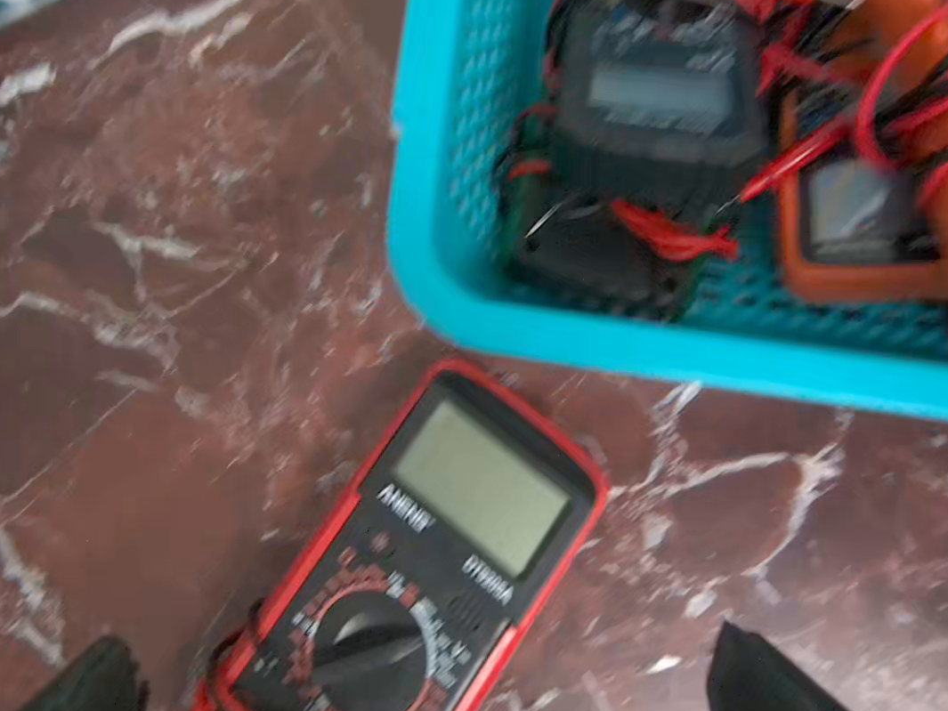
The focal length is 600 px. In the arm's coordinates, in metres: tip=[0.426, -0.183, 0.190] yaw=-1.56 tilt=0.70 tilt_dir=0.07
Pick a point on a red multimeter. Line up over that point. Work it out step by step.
Red multimeter: pixel (406, 602)
Spot straight below the gripper: (446, 549)
Gap right in the image ≈ -0.016 m
Gap up in the image ≈ -0.019 m
Image right, in the arm's axes = (cos(yaw), sin(yaw)) = (cos(-1.56), sin(-1.56)) = (0.011, -1.000)
Image up, in the arm's axes = (-sin(yaw), cos(yaw)) = (1.000, 0.011)
Move = gap right × image right + gap up × image up = -0.016 × (0.011, -1.000) + (-0.019) × (1.000, 0.011) = (-0.019, 0.016) m
Goal = tip + move = (0.426, -0.183) + (-0.019, 0.016) = (0.407, -0.167) m
Distance to move = √((-0.019)² + 0.016²) = 0.025 m
Lined up before moving (within 0.02 m)? 0.025 ≥ 0.02, so no
